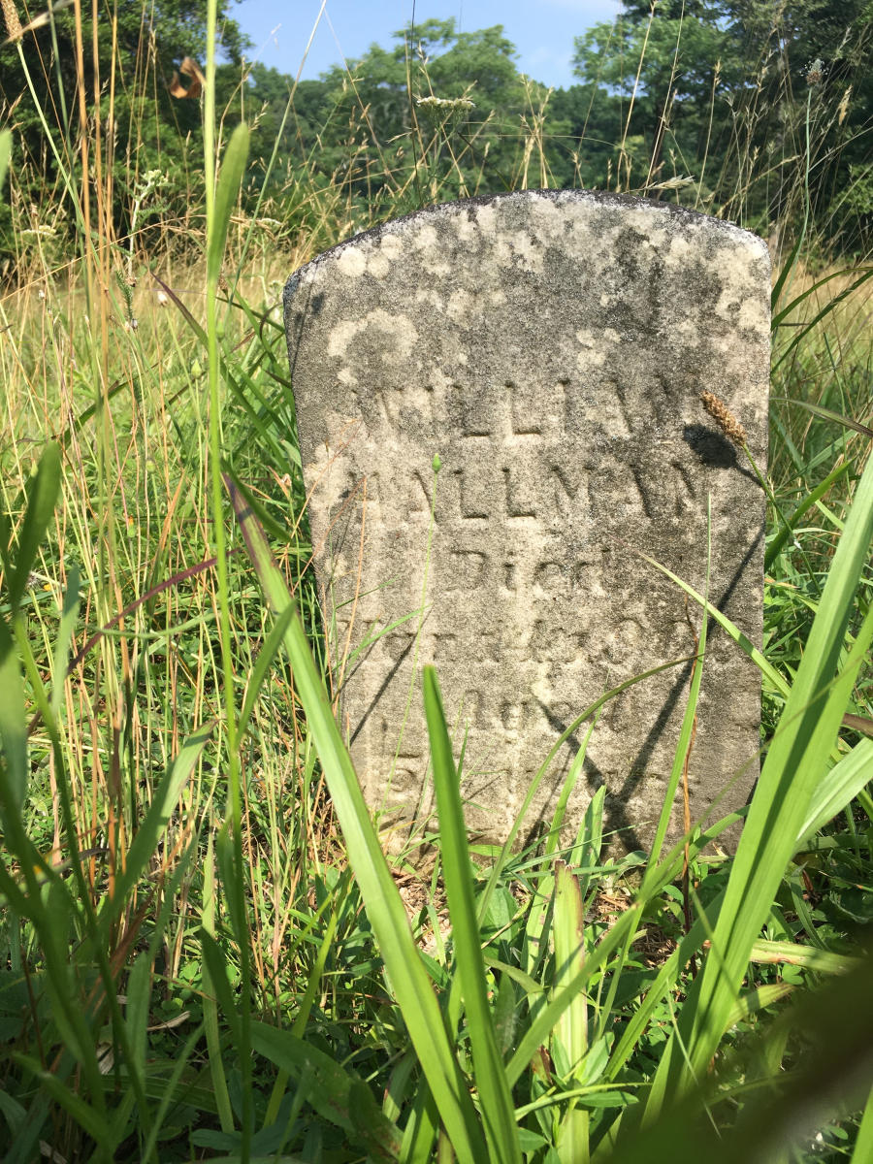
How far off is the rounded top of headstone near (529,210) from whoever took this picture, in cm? Roughly 92.0cm.
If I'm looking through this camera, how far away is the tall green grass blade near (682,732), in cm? Approximately 82.6cm.
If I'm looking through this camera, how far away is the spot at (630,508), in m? Roughly 0.983m.
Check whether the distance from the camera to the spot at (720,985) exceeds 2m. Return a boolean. false
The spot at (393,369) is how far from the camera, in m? I'd estimate 0.969m.
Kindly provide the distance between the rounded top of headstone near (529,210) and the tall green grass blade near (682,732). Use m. Close to 0.420m.
